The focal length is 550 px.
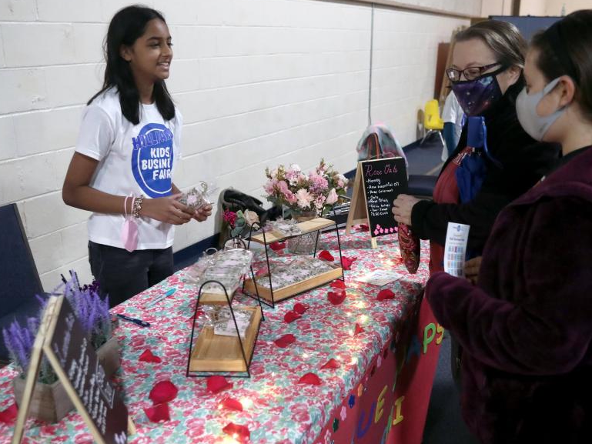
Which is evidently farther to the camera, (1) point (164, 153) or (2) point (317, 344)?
(1) point (164, 153)

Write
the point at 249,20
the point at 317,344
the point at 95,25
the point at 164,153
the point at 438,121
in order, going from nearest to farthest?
the point at 317,344 → the point at 164,153 → the point at 95,25 → the point at 249,20 → the point at 438,121

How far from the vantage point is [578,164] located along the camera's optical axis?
913 mm

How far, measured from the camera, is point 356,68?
19.5ft

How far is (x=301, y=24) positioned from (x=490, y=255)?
4.12 metres

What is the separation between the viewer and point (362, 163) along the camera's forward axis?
6.66 ft

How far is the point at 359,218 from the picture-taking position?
2190 millimetres

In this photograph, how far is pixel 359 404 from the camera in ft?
4.63

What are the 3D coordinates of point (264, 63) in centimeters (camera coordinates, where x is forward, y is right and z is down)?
(436, -25, -125)

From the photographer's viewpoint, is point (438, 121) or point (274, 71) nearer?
point (274, 71)

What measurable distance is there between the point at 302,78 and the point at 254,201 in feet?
5.29

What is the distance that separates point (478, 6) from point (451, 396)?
992 cm

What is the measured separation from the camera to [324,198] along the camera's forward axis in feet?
6.21

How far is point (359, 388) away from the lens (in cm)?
138

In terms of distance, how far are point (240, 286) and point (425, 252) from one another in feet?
2.55

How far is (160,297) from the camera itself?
167cm

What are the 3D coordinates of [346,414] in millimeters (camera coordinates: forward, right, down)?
(1328, 122, 467)

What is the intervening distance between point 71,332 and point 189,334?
1.78 feet

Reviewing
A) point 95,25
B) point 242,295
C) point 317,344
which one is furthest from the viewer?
point 95,25

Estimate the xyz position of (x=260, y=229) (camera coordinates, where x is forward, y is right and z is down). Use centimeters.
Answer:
(172, -11, 2)

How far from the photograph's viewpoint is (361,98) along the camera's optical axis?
624cm

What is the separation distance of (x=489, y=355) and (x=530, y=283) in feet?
0.59
